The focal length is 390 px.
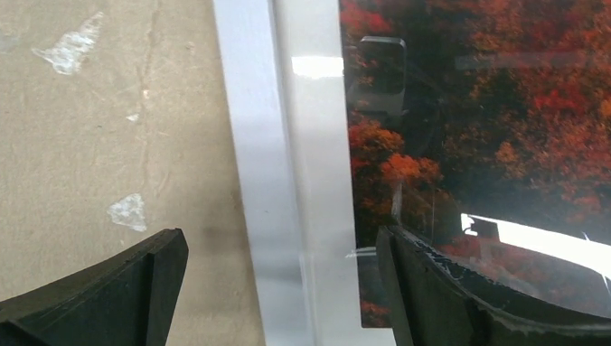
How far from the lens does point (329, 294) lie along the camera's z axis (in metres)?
0.19

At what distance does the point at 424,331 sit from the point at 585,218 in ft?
0.33

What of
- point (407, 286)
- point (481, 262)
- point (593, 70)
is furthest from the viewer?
point (481, 262)

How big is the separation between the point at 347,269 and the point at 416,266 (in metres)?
0.07

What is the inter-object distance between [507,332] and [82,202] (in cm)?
16.5

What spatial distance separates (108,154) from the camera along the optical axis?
162 millimetres

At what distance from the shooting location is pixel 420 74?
0.492 feet

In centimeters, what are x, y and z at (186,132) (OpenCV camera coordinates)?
(-5.0, -1.7, 16.2)

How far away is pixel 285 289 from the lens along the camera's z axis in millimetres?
183

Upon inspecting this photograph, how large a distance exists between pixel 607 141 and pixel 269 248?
0.472 ft

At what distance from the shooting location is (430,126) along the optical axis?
15.5cm

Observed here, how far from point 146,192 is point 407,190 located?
11.1cm

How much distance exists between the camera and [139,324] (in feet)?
0.35

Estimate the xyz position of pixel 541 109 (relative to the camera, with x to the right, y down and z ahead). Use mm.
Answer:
(91, -24, 148)

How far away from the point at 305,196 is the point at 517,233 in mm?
91

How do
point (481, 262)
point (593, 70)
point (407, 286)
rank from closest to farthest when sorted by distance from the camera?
point (407, 286)
point (593, 70)
point (481, 262)

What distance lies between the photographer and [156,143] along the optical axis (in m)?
0.16

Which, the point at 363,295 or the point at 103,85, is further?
the point at 363,295

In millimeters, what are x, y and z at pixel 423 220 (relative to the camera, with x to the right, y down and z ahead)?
(50, 20, 166)

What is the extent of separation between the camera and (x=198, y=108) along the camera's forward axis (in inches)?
6.31

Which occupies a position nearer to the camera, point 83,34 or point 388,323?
point 83,34

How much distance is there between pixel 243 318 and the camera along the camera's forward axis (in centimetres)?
18.5

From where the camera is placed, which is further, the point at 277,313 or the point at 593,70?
the point at 277,313
